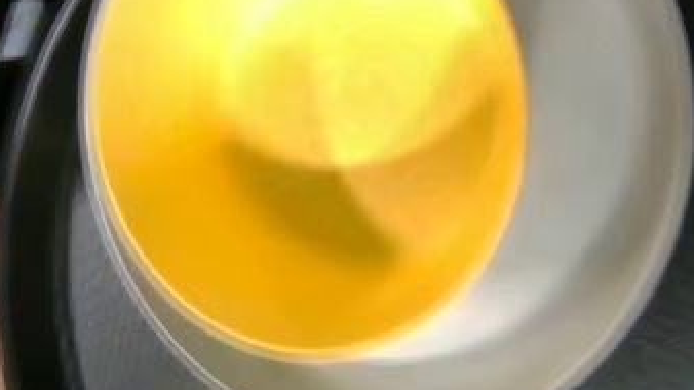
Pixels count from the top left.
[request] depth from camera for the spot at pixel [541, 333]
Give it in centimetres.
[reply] 19.1
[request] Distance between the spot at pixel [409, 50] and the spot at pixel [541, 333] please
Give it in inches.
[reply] 3.5
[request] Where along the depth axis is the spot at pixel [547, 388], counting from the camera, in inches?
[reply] 7.3
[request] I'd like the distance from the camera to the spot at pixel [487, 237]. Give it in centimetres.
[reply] 17.1
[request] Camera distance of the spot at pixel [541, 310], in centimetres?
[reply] 19.2
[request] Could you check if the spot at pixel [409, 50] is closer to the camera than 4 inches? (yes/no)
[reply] No.
